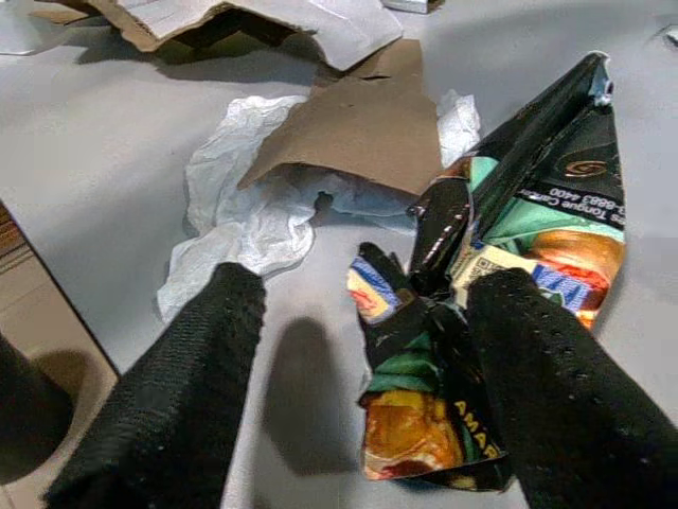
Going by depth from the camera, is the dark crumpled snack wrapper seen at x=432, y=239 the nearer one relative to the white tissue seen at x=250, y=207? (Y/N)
Y
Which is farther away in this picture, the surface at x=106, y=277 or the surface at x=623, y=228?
the surface at x=106, y=277
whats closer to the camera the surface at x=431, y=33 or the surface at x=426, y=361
the surface at x=426, y=361
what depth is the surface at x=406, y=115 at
about 170 millimetres
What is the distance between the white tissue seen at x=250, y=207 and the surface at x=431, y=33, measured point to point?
about 175 millimetres
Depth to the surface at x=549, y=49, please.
about 220 millimetres
